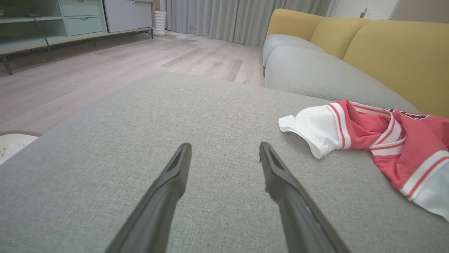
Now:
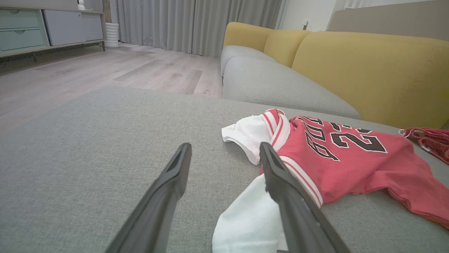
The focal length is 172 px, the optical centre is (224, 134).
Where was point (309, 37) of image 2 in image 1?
[368, 26]
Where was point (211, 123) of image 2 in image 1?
[267, 113]
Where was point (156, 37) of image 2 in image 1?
[199, 26]
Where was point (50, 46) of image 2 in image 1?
[108, 33]
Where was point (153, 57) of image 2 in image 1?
[196, 45]
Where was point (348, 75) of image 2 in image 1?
[414, 72]
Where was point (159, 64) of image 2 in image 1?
[201, 52]
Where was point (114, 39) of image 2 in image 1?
[161, 27]
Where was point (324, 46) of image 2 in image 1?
[387, 37]
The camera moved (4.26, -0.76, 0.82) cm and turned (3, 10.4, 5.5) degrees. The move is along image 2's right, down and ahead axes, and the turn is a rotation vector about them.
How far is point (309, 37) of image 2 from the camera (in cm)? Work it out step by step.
Match in image 1: (368, 26)
Lens distortion: too large to triangulate
Depth: about 139.8 cm
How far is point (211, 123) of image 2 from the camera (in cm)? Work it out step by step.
Match in image 1: (267, 113)
Lens distortion: small
Corrected for the turn = (267, 113) rotated by (-3, -10.4, -5.5) degrees = (233, 120)
Shift in x = 233 - 211 = 22 px
Pixels from centre = 233 - 224 = 9 px
Depth = (focal length * move right - pixels from centre * move ahead) / shift = (172 * 4.26 - 9 * 0.82) / 22 = (732.72 - 7.38) / 22 = 725.34 / 22 = 33.0 cm
